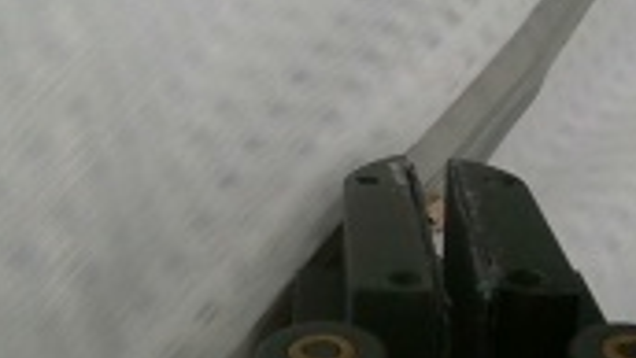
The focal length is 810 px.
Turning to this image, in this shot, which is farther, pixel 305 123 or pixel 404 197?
pixel 305 123

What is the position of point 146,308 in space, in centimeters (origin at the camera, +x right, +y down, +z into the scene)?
(-2.2, 1.6, 10.1)

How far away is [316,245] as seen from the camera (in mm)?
116

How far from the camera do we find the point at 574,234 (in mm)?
144

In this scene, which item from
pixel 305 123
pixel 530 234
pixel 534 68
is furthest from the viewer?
pixel 534 68

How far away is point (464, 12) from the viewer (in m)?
0.152

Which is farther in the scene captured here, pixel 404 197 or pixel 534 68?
pixel 534 68

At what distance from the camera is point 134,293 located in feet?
0.331

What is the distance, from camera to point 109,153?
0.104 meters

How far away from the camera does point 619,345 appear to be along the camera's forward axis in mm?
70

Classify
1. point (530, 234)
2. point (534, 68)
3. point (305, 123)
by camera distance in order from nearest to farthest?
point (530, 234) → point (305, 123) → point (534, 68)

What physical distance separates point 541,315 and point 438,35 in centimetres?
8.0

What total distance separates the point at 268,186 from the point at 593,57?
0.088m

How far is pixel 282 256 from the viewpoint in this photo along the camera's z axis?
0.367 ft

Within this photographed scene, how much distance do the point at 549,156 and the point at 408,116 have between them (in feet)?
0.108

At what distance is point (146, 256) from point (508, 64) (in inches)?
3.30

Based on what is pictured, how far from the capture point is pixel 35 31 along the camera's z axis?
10.6 centimetres

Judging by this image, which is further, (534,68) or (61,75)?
(534,68)

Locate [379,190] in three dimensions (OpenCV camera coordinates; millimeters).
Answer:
(8, 2, 103)

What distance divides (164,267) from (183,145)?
0.67 inches

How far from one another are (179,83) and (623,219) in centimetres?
8.7

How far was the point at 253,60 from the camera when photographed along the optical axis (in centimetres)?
12.1

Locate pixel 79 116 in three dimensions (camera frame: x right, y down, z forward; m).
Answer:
(-0.030, -0.008, 0.103)
